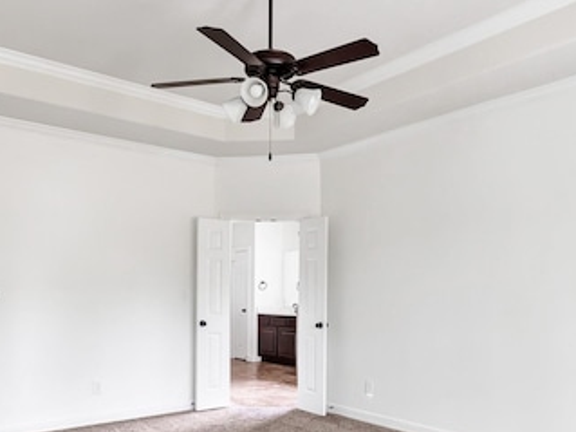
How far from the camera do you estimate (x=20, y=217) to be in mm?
4942

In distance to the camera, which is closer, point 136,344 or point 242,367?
point 136,344

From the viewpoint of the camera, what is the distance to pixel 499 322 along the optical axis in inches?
172

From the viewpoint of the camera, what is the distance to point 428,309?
16.1 feet

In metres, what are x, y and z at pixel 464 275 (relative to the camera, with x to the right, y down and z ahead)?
(1.43, 0.49, 4.66)

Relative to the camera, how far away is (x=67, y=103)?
4.68 meters

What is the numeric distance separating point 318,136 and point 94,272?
2442 mm

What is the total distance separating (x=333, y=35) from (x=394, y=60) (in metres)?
0.69

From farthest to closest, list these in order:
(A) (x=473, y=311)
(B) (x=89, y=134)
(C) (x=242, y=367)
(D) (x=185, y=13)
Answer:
1. (C) (x=242, y=367)
2. (B) (x=89, y=134)
3. (A) (x=473, y=311)
4. (D) (x=185, y=13)

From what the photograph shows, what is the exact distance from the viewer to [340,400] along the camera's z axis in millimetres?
5692

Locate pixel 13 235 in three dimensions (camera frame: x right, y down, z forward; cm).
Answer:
(-233, 18, 488)

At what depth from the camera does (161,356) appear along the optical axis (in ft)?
18.7

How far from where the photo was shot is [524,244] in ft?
14.1

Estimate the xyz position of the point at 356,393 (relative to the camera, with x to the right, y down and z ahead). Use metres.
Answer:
(0.68, 1.75, 5.54)

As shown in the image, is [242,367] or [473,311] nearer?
[473,311]

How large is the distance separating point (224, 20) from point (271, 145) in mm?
2027

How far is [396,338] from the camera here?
5175 millimetres

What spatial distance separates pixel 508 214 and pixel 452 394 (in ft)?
5.00

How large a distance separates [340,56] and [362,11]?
1.04 m

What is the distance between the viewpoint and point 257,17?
383cm

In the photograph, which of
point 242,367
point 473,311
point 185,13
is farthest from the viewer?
point 242,367

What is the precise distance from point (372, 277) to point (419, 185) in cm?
99

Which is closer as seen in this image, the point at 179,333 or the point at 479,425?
the point at 479,425
